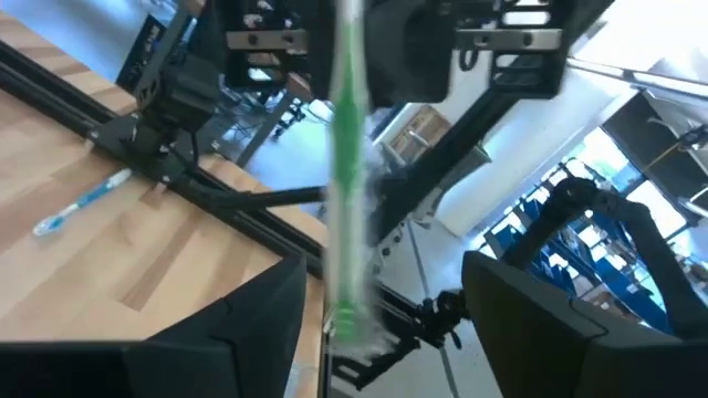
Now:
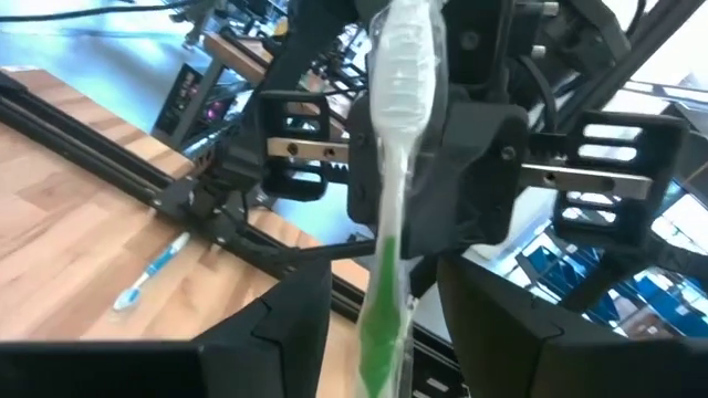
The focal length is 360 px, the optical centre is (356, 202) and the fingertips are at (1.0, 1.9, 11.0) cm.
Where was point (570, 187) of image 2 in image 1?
[498, 47]
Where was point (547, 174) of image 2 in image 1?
[478, 37]
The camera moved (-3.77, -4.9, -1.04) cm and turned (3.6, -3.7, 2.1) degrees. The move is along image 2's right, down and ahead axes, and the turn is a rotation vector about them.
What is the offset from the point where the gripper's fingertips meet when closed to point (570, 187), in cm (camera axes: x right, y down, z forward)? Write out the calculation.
In image 1: (498, 47)
Lens distortion: small
Corrected for the turn = (498, 47) rotated by (-3.6, 3.7, -2.1) degrees = (516, 64)
Parallax in y = 64 − 187 = -123 px
Pixels from centre = 64 − 202 = -138 px
Depth = (focal length × move down − pixels from centre × move ahead) / parallax = (360 × (-4.9) − (-138) × (-1.04)) / (-123) = (-1764 − 143.52) / (-123) = -1907.52 / (-123) = 15.5 cm
Right of the camera ≈ 9.4 cm
Down from the camera ≈ -0.7 cm
From the fingertips = (right, down, depth) − fingertips = (9.4, -0.7, 15.5) − (1.0, 1.9, 11.0) = (8.4, -2.6, 4.5) cm
Between the fingers? no
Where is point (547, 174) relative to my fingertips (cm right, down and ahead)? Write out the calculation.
In image 1: (478, 37)
Lens distortion: small
Corrected for the turn = (478, 37) rotated by (-3.6, 3.7, -2.1) degrees = (495, 55)
Parallax in y = 55 − 174 = -119 px
Pixels from centre = 55 − 202 = -147 px
Depth = (focal length × move down − pixels from centre × move ahead) / parallax = (360 × (-4.9) − (-147) × (-1.04)) / (-119) = (-1764 − 152.88) / (-119) = -1916.88 / (-119) = 16.1 cm
Right of the camera = (x − centre x) × depth / focal length = (547 − 356) × 16.1 / 360 = 8.5 cm
Down from the camera = (y − centre y) × depth / focal length = (174 − 202) × 16.1 / 360 = -1.3 cm
From the fingertips = (right, down, depth) − fingertips = (8.5, -1.3, 16.1) − (1.0, 1.9, 11.0) = (7.5, -3.2, 5.1) cm
Between the fingers? no
